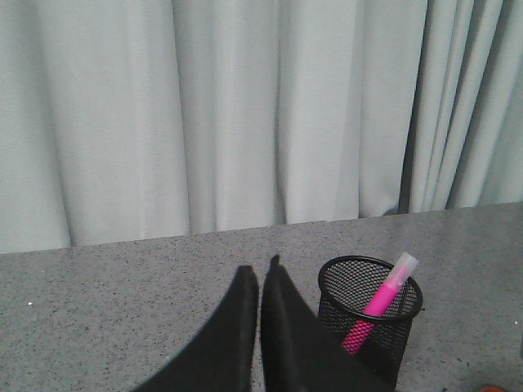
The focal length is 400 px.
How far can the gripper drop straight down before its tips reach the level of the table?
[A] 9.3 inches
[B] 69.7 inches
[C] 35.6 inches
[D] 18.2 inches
[A]

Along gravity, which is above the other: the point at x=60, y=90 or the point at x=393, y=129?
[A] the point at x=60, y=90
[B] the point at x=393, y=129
[A]

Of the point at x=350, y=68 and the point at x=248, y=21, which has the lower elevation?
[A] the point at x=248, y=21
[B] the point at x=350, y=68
[B]

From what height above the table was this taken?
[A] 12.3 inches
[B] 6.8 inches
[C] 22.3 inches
[A]

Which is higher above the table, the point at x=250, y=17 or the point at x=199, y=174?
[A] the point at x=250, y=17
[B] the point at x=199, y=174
[A]

